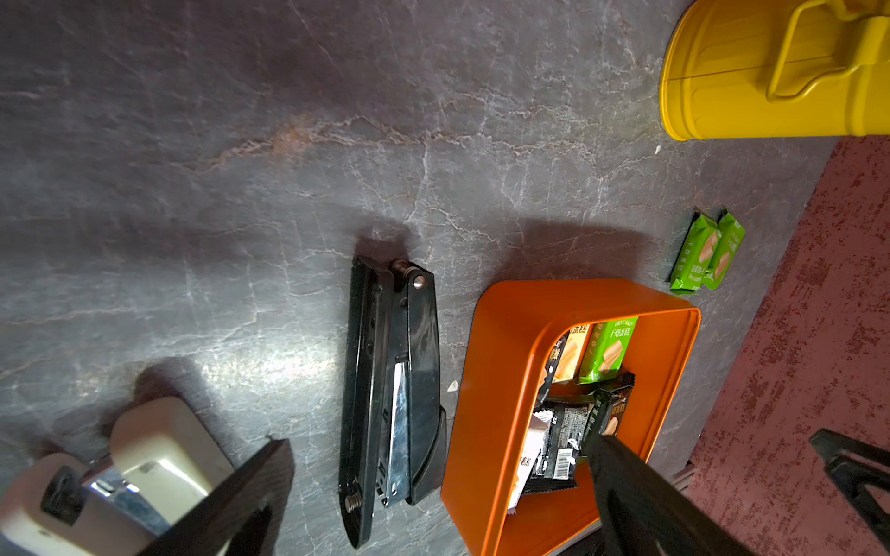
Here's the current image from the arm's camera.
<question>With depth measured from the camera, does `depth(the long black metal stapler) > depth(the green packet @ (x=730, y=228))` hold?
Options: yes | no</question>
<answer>no</answer>
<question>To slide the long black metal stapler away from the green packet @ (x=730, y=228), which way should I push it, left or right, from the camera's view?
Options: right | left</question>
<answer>left</answer>
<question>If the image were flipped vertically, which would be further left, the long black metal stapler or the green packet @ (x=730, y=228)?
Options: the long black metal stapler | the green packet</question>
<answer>the long black metal stapler</answer>
